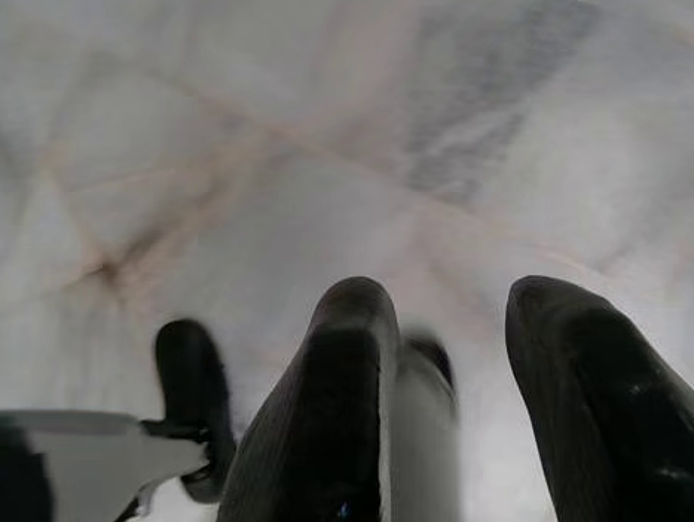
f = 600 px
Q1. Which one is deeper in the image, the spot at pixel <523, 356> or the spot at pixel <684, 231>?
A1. It's the spot at pixel <684, 231>.

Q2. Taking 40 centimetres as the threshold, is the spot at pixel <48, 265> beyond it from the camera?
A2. yes

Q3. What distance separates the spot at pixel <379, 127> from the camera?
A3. Its depth is about 64.7 centimetres.

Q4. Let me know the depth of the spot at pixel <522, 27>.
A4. Estimated at 62.1 centimetres.

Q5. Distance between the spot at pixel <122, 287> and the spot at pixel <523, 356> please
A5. approx 66.7 centimetres

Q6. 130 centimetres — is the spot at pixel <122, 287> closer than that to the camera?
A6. yes

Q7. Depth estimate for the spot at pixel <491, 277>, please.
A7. I'd estimate 62.6 centimetres.

